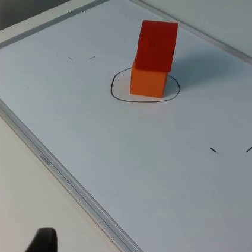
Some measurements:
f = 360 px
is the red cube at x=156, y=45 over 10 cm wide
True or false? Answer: false
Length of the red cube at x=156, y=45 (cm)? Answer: 6.9 cm
